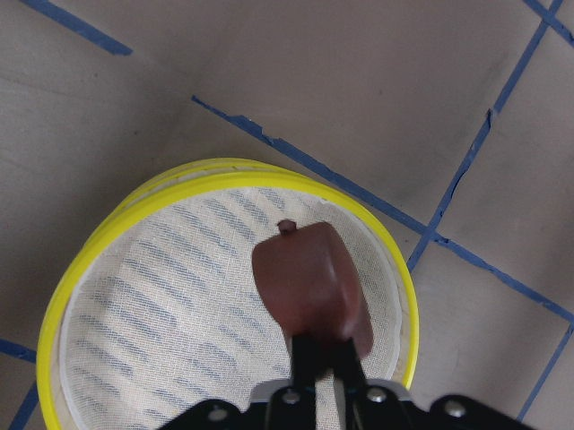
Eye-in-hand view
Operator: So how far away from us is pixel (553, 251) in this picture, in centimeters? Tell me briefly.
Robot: Measured from the camera, pixel (553, 251) is 45.0 cm away.
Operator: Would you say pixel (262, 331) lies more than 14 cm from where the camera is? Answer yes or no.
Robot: Yes.
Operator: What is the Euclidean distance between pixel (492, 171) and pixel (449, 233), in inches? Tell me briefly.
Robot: The 3D distance between pixel (492, 171) and pixel (449, 233) comes to 2.9 in.
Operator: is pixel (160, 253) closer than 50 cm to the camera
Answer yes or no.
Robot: Yes.
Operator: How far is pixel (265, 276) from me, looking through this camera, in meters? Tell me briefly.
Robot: The depth of pixel (265, 276) is 0.150 m.
